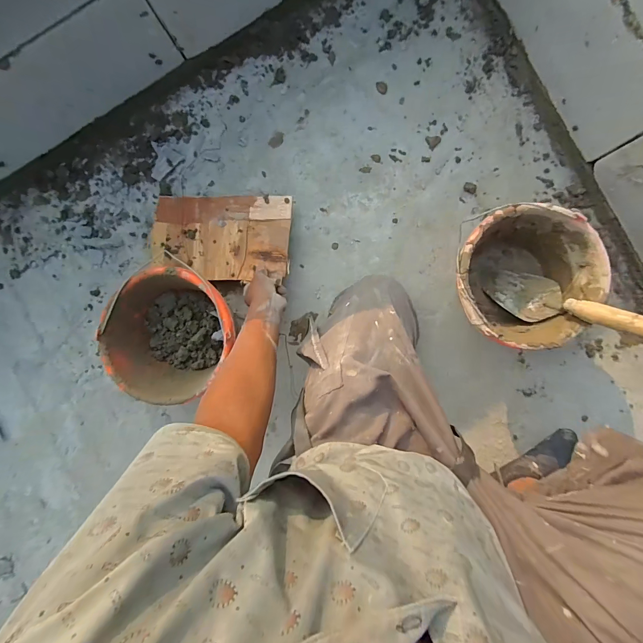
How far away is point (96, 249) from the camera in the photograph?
0.773 m

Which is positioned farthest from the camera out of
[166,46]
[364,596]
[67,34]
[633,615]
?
[166,46]

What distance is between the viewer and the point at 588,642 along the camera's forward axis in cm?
36.4

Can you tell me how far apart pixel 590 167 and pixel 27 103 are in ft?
3.579

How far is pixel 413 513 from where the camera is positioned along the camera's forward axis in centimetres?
30.7

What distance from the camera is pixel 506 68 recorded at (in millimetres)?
669

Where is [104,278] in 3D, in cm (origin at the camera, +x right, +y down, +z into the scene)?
(-49.0, -10.3, 77.9)

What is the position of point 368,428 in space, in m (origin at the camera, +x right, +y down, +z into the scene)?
(0.069, 0.152, 0.507)

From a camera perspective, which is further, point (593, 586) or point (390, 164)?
point (390, 164)

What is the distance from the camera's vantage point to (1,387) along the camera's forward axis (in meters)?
0.802

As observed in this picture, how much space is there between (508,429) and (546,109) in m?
0.677

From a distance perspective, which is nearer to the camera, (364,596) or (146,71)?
(364,596)

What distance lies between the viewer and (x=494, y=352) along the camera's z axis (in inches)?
28.76

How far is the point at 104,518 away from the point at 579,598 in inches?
18.12

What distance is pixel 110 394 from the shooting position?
0.805 metres

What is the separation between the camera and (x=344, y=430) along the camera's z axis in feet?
1.627

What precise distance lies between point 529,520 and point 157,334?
0.690 metres

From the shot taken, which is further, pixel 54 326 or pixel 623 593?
pixel 54 326

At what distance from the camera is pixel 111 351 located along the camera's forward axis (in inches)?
24.64

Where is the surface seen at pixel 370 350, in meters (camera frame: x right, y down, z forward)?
(0.078, 0.042, 0.539)

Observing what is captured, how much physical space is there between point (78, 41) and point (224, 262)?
442 millimetres

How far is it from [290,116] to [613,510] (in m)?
0.841

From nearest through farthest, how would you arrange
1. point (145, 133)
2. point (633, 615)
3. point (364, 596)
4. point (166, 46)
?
point (364, 596) → point (633, 615) → point (166, 46) → point (145, 133)
